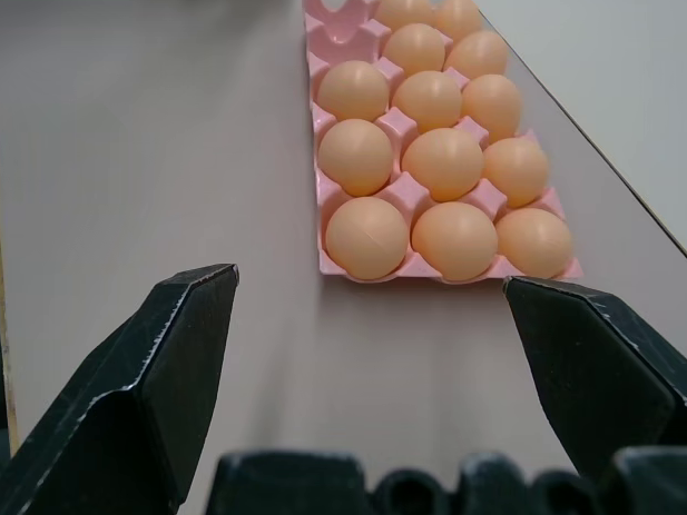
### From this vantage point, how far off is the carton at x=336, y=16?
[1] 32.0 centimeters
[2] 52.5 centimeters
1

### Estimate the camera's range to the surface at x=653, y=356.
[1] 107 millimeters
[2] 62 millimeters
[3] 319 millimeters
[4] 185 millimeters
2

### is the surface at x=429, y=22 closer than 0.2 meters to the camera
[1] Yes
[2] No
2

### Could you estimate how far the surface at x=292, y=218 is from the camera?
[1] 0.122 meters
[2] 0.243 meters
2

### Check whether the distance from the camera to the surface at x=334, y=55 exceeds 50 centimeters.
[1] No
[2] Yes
1

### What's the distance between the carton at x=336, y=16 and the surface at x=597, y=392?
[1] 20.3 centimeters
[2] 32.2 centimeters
2

